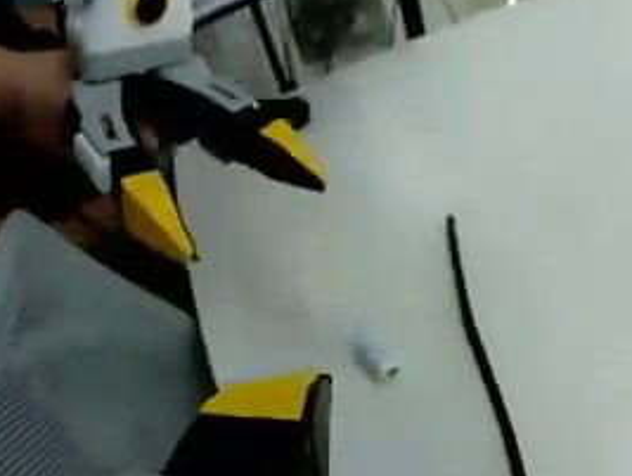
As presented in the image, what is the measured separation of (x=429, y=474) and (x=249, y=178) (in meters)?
0.340

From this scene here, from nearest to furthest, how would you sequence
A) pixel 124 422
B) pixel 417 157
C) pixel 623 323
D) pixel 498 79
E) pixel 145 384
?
pixel 623 323 → pixel 124 422 → pixel 145 384 → pixel 417 157 → pixel 498 79

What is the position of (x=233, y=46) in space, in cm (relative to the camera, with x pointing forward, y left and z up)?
(166.8, 32.2, 64.0)

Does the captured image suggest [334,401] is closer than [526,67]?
Yes

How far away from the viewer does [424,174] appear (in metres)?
0.423

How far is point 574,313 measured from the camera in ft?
0.921

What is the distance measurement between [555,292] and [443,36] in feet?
1.435

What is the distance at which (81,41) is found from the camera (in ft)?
0.802

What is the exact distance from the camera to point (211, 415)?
0.325 ft

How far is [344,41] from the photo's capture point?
223.8 centimetres

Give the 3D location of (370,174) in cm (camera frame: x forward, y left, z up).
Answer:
(44.9, -4.9, 5.7)

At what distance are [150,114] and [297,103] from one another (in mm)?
274

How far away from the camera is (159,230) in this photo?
24.2cm

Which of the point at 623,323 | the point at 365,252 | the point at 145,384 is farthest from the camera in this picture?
the point at 365,252

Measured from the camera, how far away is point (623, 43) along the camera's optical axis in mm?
469

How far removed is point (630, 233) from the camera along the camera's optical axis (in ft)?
0.986

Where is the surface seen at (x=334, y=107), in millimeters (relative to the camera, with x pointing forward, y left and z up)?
(554, -19, 145)

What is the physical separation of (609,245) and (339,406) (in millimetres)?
212

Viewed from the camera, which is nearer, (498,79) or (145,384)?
(145,384)

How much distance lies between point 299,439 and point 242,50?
175.7 centimetres

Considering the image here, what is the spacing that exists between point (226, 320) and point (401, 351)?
0.467ft

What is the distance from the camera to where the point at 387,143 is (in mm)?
475

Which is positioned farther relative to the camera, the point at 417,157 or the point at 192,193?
the point at 192,193
